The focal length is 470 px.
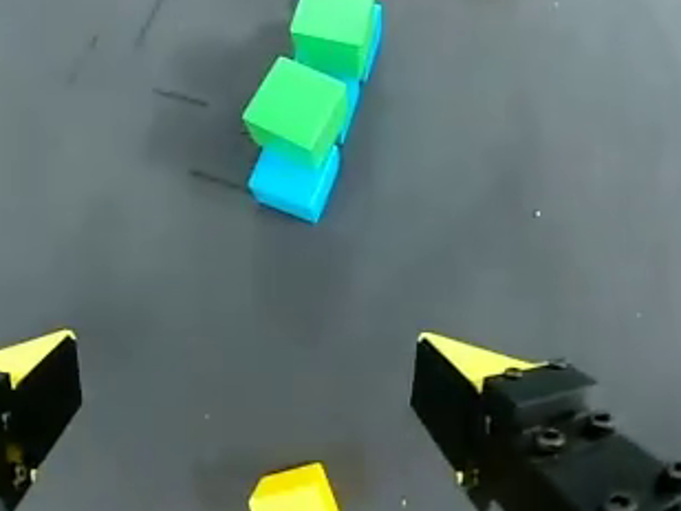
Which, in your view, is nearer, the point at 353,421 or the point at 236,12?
the point at 353,421

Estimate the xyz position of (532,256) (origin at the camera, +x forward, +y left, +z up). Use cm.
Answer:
(21.5, -9.5, -0.4)

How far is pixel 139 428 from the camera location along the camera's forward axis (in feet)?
0.684

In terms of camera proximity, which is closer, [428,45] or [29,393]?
[29,393]

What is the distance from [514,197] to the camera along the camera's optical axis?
21.8 centimetres

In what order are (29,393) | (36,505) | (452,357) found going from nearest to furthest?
(29,393)
(452,357)
(36,505)

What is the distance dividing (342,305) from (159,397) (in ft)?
0.329

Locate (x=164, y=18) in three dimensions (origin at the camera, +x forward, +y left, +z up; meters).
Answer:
(0.234, 0.102, 0.140)

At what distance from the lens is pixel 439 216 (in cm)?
21.8

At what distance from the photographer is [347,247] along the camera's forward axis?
21.7 centimetres

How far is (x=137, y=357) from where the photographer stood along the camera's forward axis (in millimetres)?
213

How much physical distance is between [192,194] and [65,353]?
140 mm

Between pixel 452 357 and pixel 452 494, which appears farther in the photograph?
pixel 452 494

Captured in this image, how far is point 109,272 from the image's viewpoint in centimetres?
21.8

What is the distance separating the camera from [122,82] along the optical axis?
22.9 cm

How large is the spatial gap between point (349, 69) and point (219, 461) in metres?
0.192

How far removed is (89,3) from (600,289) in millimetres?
350

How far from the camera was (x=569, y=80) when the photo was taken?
8.85 inches

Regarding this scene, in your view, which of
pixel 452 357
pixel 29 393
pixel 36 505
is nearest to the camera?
pixel 29 393

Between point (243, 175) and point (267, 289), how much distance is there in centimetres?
5.8

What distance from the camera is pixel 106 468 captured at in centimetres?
20.6

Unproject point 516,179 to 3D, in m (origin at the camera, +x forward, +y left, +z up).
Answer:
(0.219, -0.089, 0.034)

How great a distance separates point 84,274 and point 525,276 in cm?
22.3
